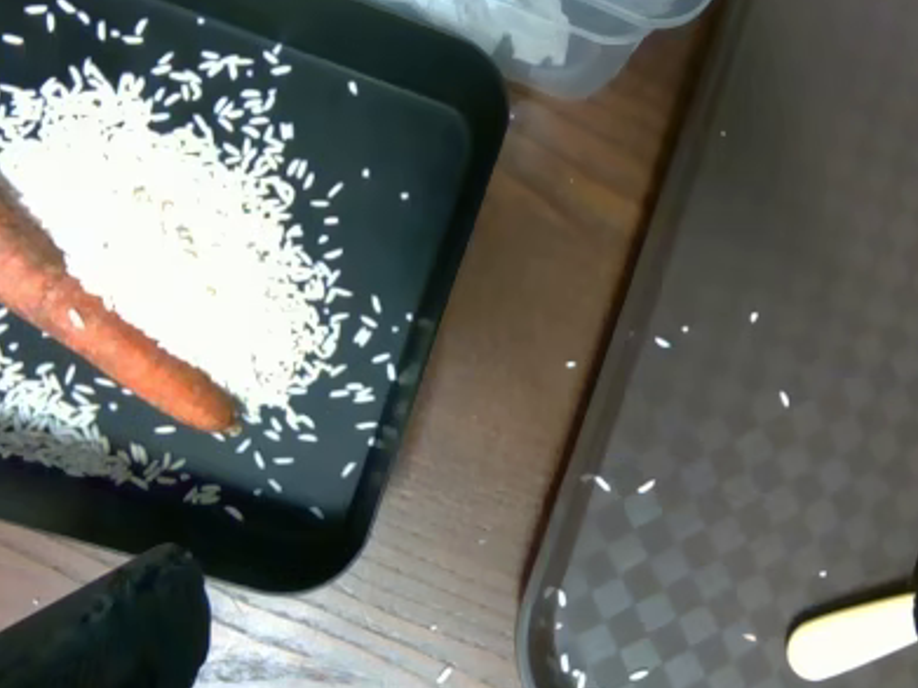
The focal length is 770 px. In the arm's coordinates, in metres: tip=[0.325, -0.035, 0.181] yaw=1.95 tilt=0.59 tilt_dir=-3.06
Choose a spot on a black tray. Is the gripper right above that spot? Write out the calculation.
Black tray: at (433, 149)
Going straight down, the gripper lands at: (452, 458)
Gap right in the picture ≈ -0.010 m
Gap up in the picture ≈ 0.116 m
Picture right, in the arm's axes = (cos(yaw), sin(yaw)) = (cos(1.95), sin(1.95)) = (-0.370, 0.929)
Picture up, in the arm's axes = (-sin(yaw), cos(yaw)) = (-0.929, -0.370)
Move = gap right × picture right + gap up × picture up = -0.010 × (-0.370, 0.929) + 0.116 × (-0.929, -0.370) = (-0.104, -0.052) m
Target = tip + move = (0.325, -0.035) + (-0.104, -0.052) = (0.221, -0.087) m
Distance to move = √((-0.104)² + (-0.052)²) = 0.116 m
Lined up (within 0.02 m)? 0.116 ≥ 0.02, so no
